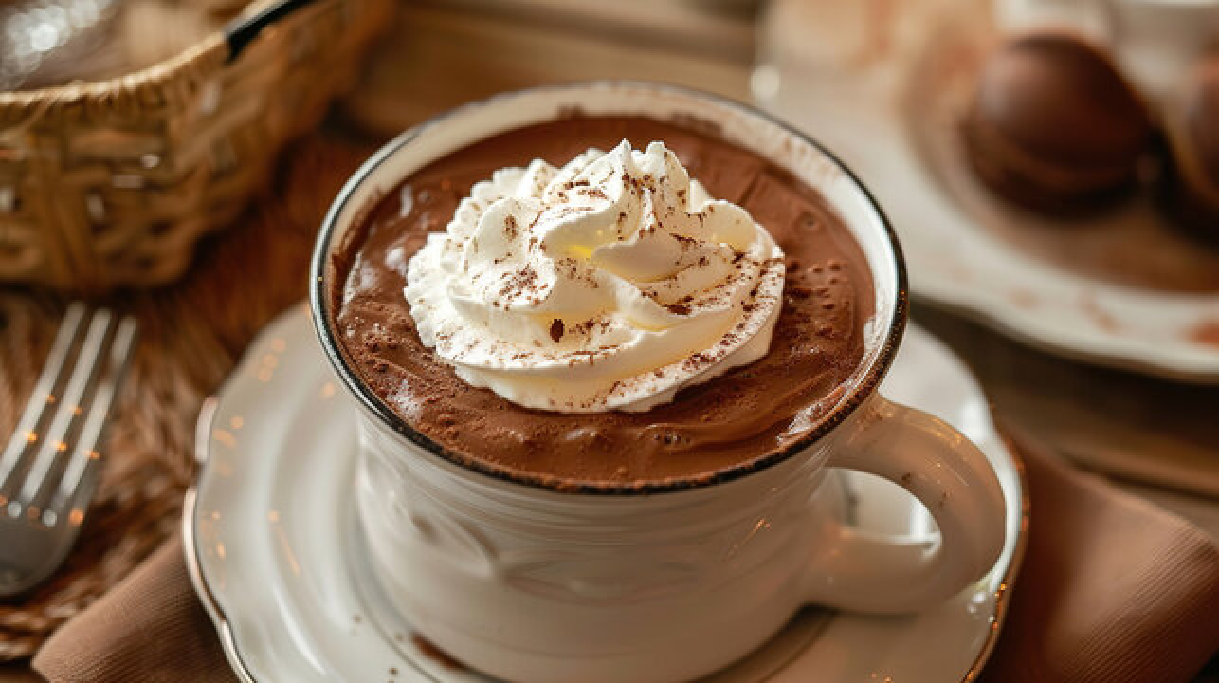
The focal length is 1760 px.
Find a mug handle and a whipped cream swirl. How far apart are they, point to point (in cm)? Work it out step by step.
Mug handle: at (943, 496), depth ≈ 27.1 cm
Whipped cream swirl: at (594, 285), depth ≈ 26.9 cm
Offset in the image plane ≈ 6.3 cm
Depth offset = 27.1 - 26.9 = 0.2 cm
Total distance = √(offset in the image plane² + depth offset²) = √(6.3² + 0.2²) = 6.3 cm
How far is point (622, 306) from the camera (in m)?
0.27
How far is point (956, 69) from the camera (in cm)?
45.2
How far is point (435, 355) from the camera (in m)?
0.27
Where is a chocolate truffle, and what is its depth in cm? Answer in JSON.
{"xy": [1056, 126], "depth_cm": 40.8}
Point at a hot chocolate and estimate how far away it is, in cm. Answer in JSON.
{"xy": [611, 435], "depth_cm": 25.6}
